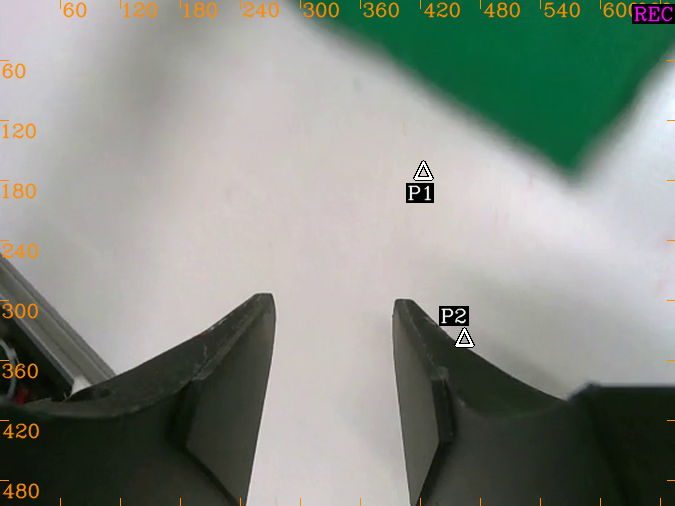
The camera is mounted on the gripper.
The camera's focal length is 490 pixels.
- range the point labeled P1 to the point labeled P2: 10 cm
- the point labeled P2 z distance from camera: 26 cm
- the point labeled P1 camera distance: 27 cm
